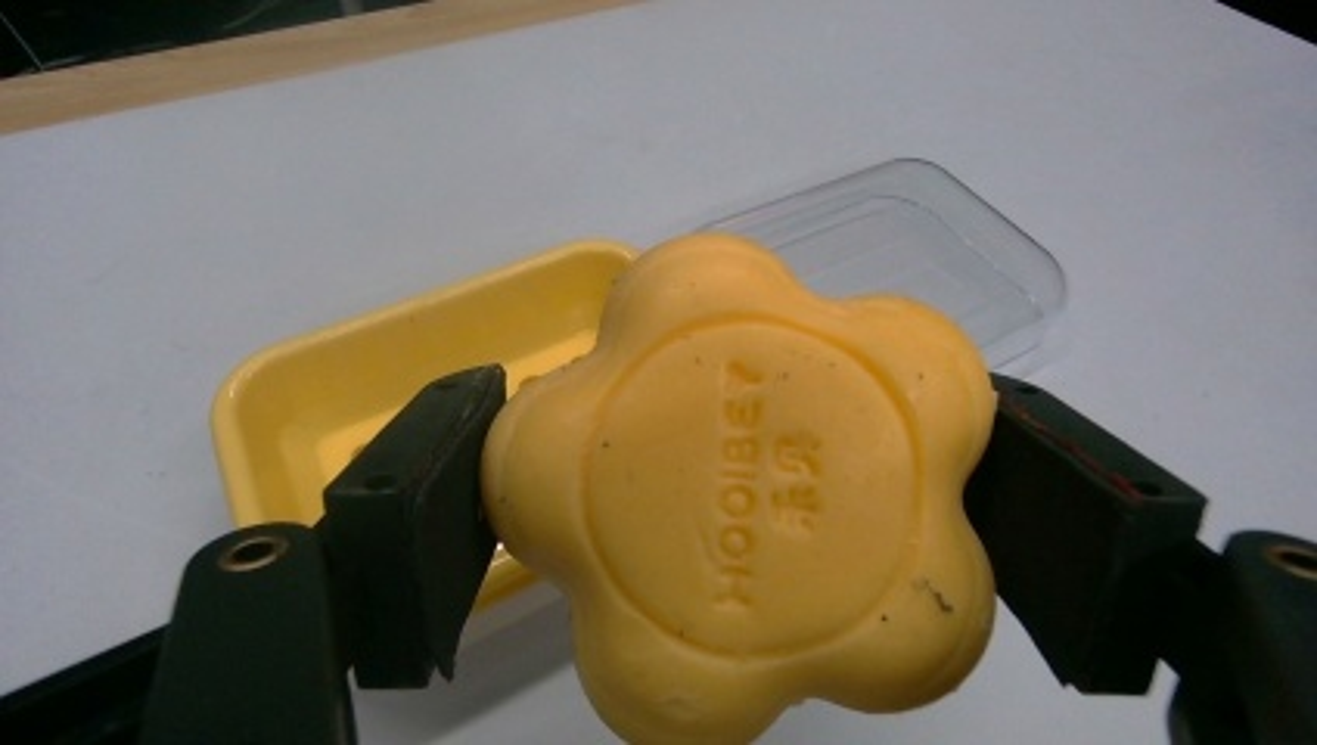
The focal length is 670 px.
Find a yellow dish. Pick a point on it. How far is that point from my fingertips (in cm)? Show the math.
Where the fingertips would meet: pixel (719, 411), depth ≈ 11.2 cm
Yellow dish: pixel (309, 398), depth ≈ 19.0 cm
Ahead = object depth - fingertip depth = 19.0 - 11.2 = 7.8 cm
Right of the fingertips ≈ -10.9 cm
Down from the fingertips ≈ 0.1 cm
Distance = sqrt(ahead^2 + right^2 + down^2) = sqrt(7.8^2 + (-10.9)^2 + 0.1^2) = 13.4 cm
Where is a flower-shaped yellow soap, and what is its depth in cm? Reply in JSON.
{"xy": [728, 467], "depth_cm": 6.8}
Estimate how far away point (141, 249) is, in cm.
24.9
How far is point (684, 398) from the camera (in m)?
0.069
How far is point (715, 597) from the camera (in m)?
0.068
